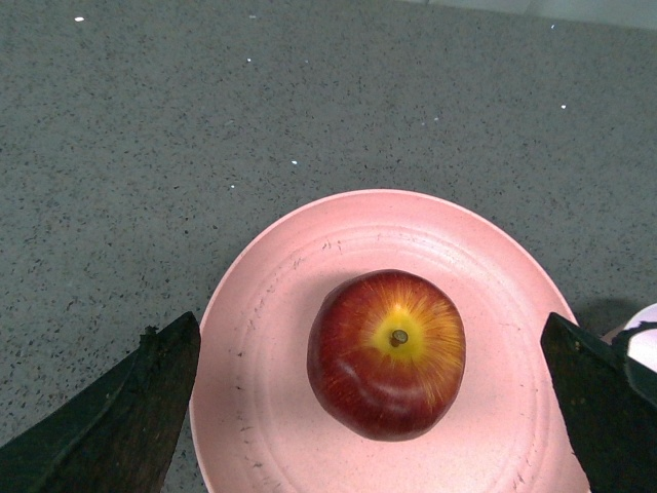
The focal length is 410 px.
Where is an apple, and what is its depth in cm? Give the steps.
Position in the image: (386, 341)
Endpoints: (385, 270), (385, 440)
Span in pixels = 440 - 270 = 170 px
True span ≈ 7.5 cm
Distance = focal length × true span / span in pixels = 410 × 7.5 / 170 = 18.1 cm
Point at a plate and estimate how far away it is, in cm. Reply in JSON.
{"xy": [265, 437], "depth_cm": 21.8}
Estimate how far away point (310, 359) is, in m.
0.190
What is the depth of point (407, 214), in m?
0.264
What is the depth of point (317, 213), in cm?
25.1
